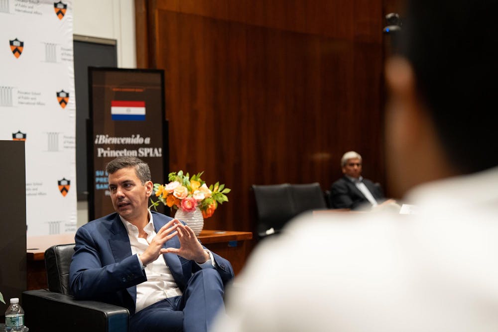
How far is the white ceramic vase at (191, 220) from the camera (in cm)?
389.8
